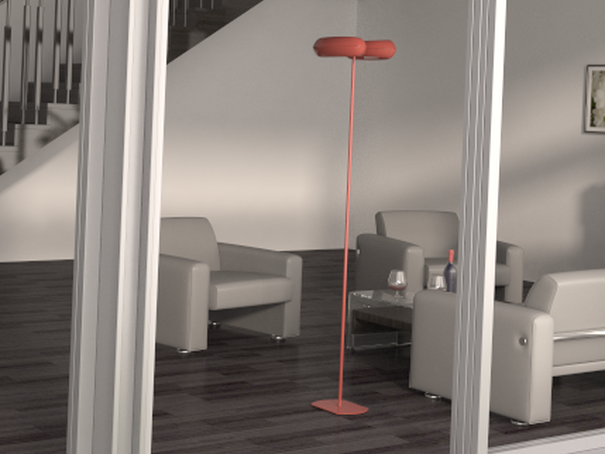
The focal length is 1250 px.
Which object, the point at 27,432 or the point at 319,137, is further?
the point at 319,137

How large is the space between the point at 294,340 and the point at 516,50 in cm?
459

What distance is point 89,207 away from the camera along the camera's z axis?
396 centimetres

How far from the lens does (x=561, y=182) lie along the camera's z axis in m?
11.0

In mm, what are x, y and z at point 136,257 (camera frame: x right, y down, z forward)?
(-532, 96, 3995)

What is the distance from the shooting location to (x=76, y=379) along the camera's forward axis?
4.03 meters

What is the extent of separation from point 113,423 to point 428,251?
18.5ft

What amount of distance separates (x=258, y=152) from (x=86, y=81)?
8561 millimetres

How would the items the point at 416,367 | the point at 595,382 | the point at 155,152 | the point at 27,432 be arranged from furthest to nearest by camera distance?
the point at 595,382
the point at 416,367
the point at 27,432
the point at 155,152

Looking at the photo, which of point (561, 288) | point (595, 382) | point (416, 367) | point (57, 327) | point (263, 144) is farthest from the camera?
point (263, 144)

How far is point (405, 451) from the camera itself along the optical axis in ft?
17.9

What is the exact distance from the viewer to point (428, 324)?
6420mm

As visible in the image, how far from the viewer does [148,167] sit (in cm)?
395

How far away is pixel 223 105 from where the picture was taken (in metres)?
12.2

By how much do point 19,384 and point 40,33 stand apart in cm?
430

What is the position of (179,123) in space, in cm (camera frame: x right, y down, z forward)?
(-118, -99, 1191)

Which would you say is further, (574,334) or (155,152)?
(574,334)

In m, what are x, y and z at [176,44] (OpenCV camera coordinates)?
(-1.08, -1.57, 10.65)

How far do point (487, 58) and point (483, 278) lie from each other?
86cm

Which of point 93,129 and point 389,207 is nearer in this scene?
point 93,129

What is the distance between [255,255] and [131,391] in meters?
3.92

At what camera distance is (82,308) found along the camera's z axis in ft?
13.1

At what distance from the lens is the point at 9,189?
35.8ft
